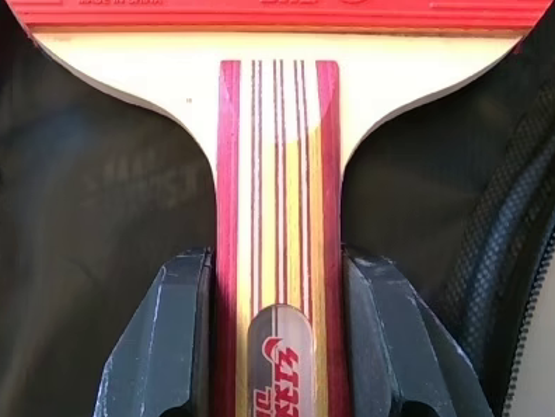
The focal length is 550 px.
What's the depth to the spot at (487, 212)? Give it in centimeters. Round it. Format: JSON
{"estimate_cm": 12}
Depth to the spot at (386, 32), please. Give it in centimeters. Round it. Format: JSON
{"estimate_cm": 13}
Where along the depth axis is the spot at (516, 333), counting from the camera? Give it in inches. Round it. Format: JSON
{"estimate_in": 5}
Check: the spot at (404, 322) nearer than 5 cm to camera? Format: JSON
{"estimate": false}
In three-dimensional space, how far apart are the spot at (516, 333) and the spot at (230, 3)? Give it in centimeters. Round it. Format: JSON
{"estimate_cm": 9}
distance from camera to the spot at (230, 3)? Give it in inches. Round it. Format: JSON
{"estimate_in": 5}
